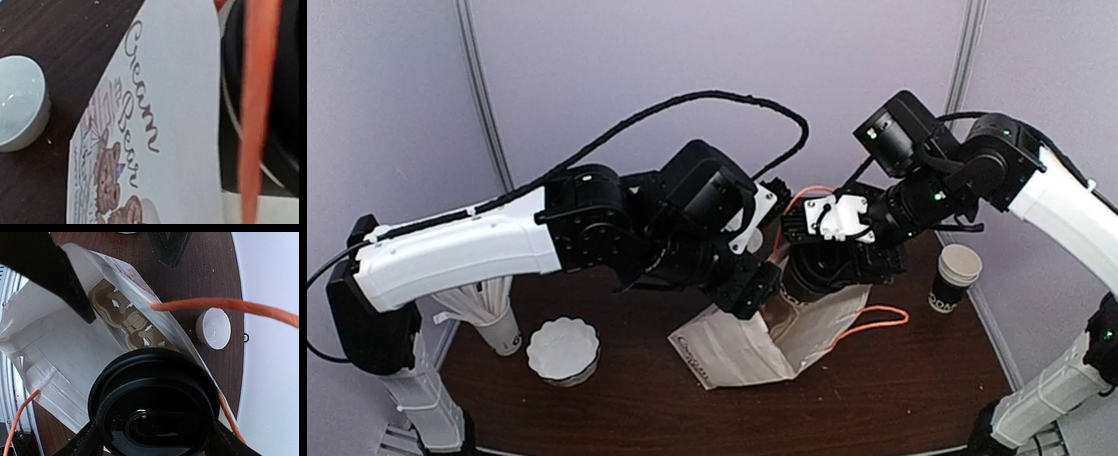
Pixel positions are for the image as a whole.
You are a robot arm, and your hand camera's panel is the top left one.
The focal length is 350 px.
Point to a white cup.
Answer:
(5, 101)

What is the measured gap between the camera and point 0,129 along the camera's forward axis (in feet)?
1.388

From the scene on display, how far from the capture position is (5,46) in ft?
1.680

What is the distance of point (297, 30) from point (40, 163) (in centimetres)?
38.2

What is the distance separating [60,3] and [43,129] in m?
0.215

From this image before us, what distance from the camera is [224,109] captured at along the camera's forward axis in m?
0.103

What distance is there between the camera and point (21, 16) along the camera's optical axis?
536 mm

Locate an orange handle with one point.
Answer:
(264, 33)

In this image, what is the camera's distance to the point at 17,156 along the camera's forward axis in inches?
16.69

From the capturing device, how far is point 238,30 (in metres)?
0.092

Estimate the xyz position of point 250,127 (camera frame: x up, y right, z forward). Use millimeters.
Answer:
(-4, 25, 86)

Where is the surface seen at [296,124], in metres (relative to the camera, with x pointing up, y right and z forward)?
(-0.003, 0.037, 0.083)

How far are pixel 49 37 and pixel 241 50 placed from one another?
17.94 inches

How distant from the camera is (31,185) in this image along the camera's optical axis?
40.3 centimetres

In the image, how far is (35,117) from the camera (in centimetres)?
36.7
